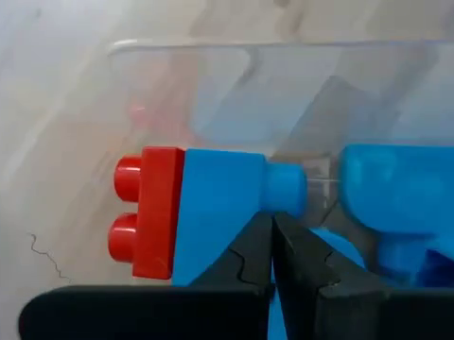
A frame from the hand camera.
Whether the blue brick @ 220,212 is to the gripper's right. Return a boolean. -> false
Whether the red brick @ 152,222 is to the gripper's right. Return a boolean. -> false
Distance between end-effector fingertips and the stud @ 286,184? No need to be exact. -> 3 centimetres
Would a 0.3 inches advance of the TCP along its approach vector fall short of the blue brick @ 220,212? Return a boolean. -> true
